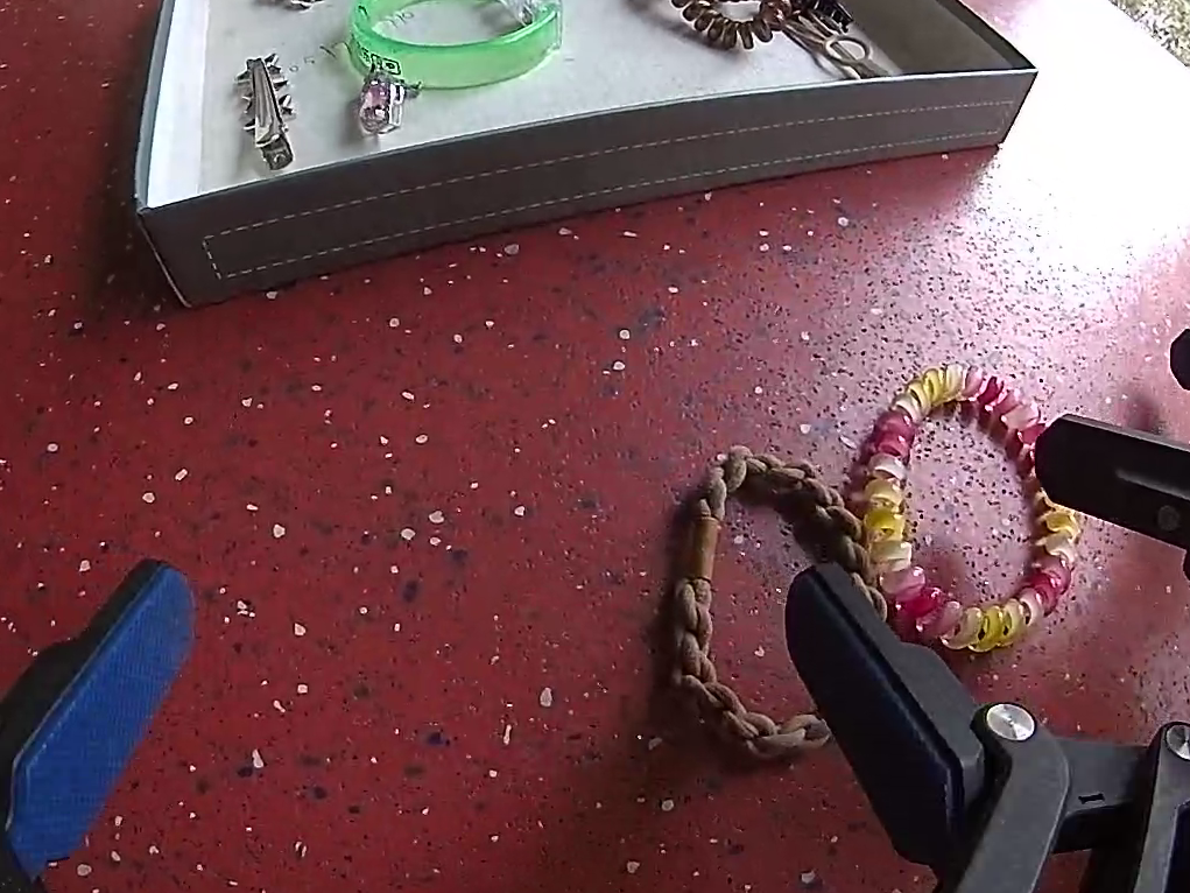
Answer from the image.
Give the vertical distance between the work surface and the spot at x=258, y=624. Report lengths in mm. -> 0
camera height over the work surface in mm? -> 136
